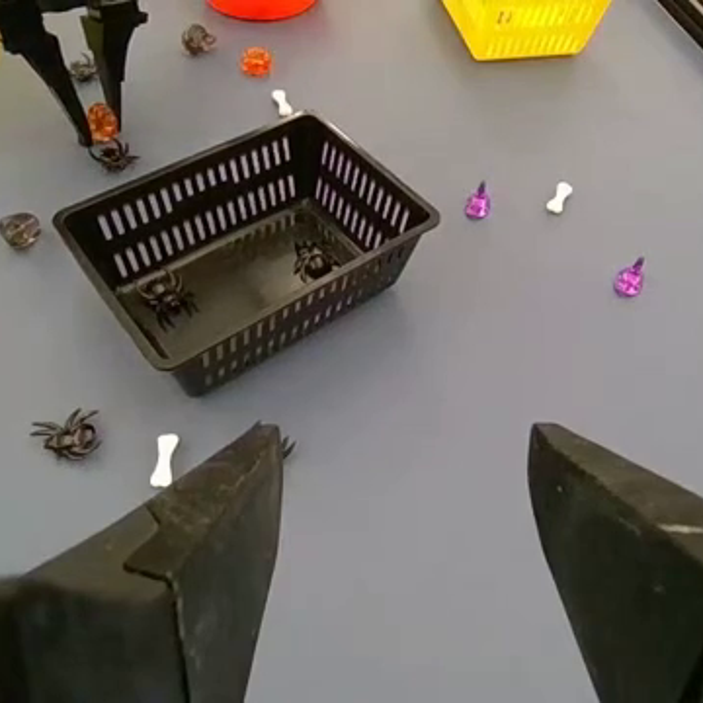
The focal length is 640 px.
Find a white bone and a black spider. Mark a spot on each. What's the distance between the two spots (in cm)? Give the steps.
White bone: at (168, 440), depth ~ 29.0 cm
Black spider: at (73, 440), depth ~ 28.8 cm
Gap in the image plane ~ 4.3 cm
Depth gap = 29.0 - 28.8 = 0.2 cm
Straight-line distance = sqrt(gap in the image plane**2 + depth gap**2) = sqrt(4.3**2 + 0.2**2) = 4.3 cm
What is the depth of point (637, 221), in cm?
39.5
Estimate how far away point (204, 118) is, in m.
0.440
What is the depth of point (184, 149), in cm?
42.0
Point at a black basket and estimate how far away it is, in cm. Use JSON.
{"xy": [211, 221], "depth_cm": 35.2}
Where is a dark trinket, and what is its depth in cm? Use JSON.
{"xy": [112, 155], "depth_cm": 40.9}
